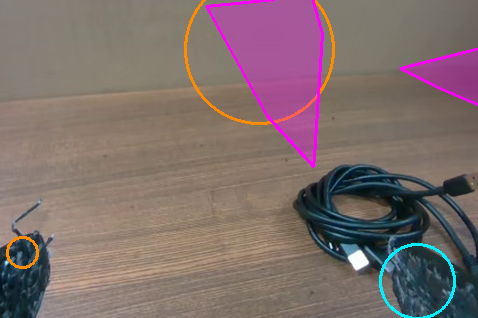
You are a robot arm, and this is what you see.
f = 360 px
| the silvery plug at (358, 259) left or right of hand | Right |
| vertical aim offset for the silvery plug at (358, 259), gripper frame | Down 156 mm |
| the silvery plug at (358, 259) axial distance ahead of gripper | 149 mm |
